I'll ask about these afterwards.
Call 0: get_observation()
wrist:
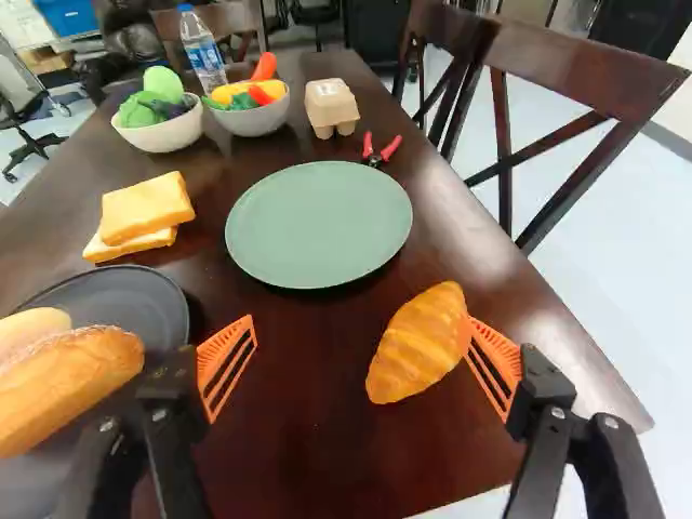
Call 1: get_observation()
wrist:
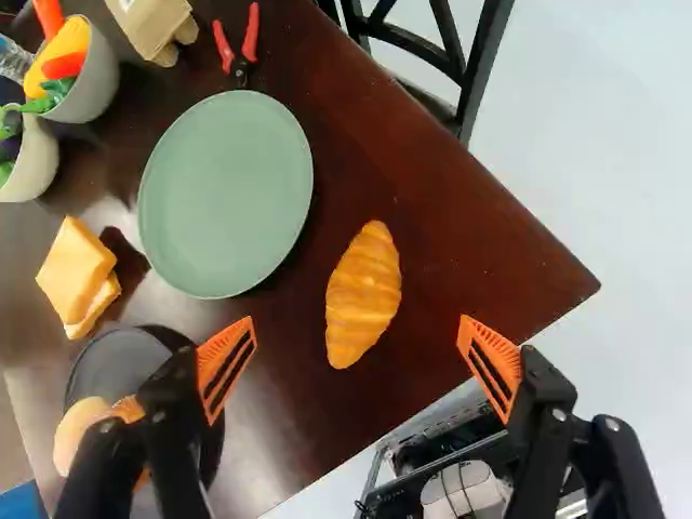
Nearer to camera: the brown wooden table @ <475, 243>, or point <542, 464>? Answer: Point <542, 464>
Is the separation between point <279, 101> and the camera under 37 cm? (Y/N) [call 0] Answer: N
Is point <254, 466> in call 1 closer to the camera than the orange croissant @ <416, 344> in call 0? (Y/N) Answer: N
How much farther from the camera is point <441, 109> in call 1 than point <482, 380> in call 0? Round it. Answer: 45 cm
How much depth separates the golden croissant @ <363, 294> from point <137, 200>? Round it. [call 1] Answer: 12 cm
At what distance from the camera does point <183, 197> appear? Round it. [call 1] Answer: 34 cm
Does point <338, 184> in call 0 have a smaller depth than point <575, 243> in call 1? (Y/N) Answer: Y
